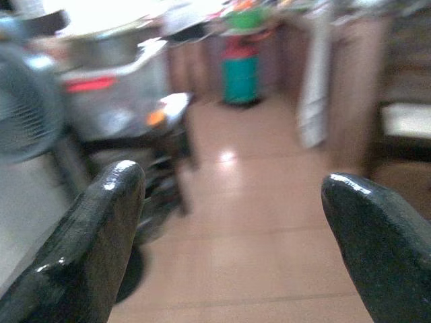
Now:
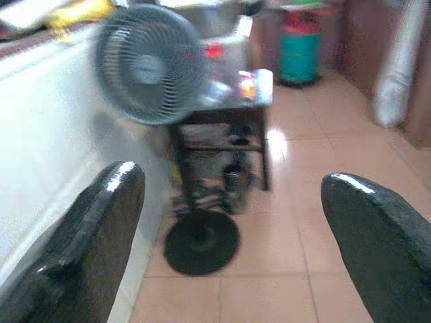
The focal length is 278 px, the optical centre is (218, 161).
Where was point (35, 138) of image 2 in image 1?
out of view
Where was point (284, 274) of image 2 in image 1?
[182, 304]
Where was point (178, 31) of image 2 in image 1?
[24, 69]
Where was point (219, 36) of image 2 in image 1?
[117, 65]
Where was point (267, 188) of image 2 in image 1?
[184, 212]
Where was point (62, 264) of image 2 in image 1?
on the gripper
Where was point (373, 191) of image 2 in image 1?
on the gripper
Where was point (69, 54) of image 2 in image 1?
out of view
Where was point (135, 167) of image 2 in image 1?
on the gripper
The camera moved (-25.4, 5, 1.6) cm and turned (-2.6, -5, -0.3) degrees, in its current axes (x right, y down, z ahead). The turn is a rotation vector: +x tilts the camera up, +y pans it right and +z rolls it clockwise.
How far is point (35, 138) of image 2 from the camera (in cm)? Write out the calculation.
Same point in image 1: out of view, so can't triangulate
Depth by eye ~ 53.9 cm
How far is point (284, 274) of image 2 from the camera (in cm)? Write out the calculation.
Same point in image 1: (182, 304)
Lens distortion: small
Corrected for the turn = (182, 304) rotated by (2.6, 5, 0.3) degrees = (206, 287)
Shift in x = 206 - 284 = -78 px
Pixels from centre = 206 - 218 = -12 px
Depth = (focal length * move right - pixels from centre * move ahead) / shift = (278 * (-25.4) - (-12) * 1.6) / (-78) = (-7061.2 - (-19.2)) / (-78) = -7042 / (-78) = 90.3 cm
